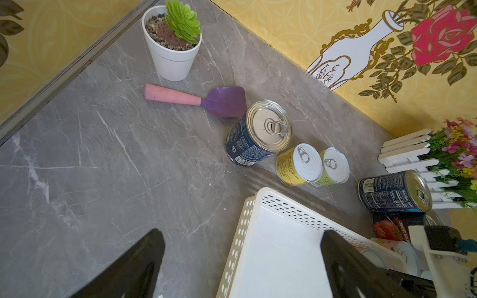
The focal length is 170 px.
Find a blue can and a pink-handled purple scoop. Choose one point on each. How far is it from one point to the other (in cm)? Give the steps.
Blue can: at (398, 191), depth ≈ 36.7 cm
Pink-handled purple scoop: at (224, 101), depth ≈ 36.2 cm
Offset across the image ≈ 42.6 cm
Depth offset = 36.7 − 36.2 = 0.5 cm
Straight-line distance = √(offset across the image² + depth offset²) = √(42.6² + 0.5²) = 42.6 cm
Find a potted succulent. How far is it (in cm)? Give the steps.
Position in the image: (173, 33)
Edge pixels: (149, 48), (201, 31)
Size in the image = √((201 − 149)² + (48 − 31)²) = 55 px
Actual size ≈ 8.9 cm
Distance from the camera = focal length × actual size / size in the image = 170 × 8.9 / 55 = 27.5 cm
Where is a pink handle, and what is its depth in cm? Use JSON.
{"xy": [156, 93], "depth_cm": 29.1}
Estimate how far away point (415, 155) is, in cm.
45.8
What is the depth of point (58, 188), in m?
0.230
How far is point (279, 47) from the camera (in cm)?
52.4
